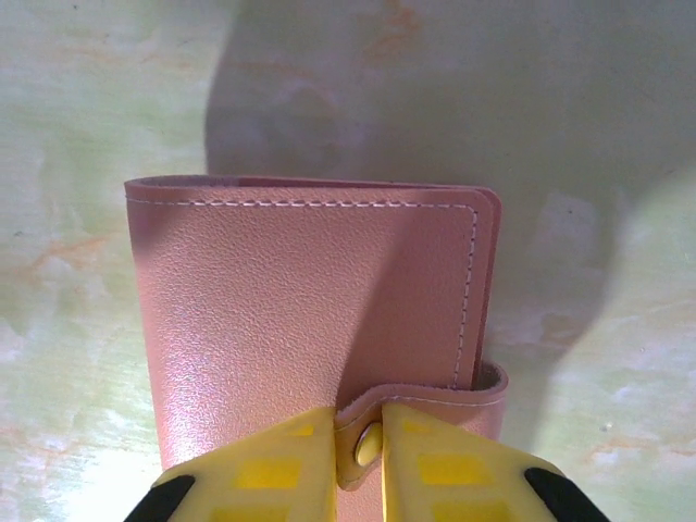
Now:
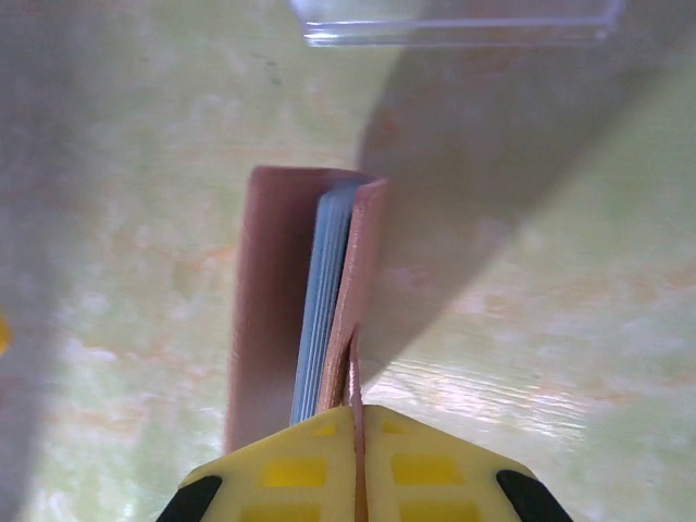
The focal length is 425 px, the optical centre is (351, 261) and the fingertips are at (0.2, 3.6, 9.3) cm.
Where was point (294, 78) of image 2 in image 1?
out of view
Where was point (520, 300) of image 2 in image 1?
[599, 323]
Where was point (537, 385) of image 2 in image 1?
[603, 440]
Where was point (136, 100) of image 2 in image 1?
out of view
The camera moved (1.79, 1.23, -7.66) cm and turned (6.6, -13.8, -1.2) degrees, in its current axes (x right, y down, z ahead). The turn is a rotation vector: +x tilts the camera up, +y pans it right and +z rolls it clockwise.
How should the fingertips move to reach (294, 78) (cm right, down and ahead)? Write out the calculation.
In image 1: out of view, so can't triangulate
Estimated depth: about 16.8 cm
Right of the camera = (x - centre x) * depth / focal length = (294 - 351) * 16.8 / 425 = -2.3 cm
Down from the camera = (y - centre y) * depth / focal length = (78 - 261) * 16.8 / 425 = -7.2 cm
From the fingertips = (right, down, depth) - fingertips = (-2.3, -7.2, 16.8) - (0.2, 3.6, 9.3) = (-2.5, -10.8, 7.5) cm
Is that point where the fingertips would close? no
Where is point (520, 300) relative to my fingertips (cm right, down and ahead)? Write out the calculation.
In image 1: (599, 323)
Lens distortion: small
Corrected for the turn = (599, 323) rotated by (-6.6, 13.8, 1.2) degrees = (771, 400)
Shift in x = 771 - 520 = 251 px
Pixels from centre = 771 - 351 = 420 px
Depth = (focal length * move right - pixels from centre * move ahead) / shift = (425 * 1.79 - 420 * (-7.66)) / 251 = (760.75 - (-3217.2)) / 251 = 3977.95 / 251 = 15.8 cm
Right of the camera = (x - centre x) * depth / focal length = (520 - 351) * 15.8 / 425 = 6.3 cm
Down from the camera = (y - centre y) * depth / focal length = (300 - 261) * 15.8 / 425 = 1.4 cm
From the fingertips = (right, down, depth) - fingertips = (6.3, 1.4, 15.8) - (0.2, 3.6, 9.3) = (6.1, -2.2, 6.5) cm
Is that point where the fingertips would close? no
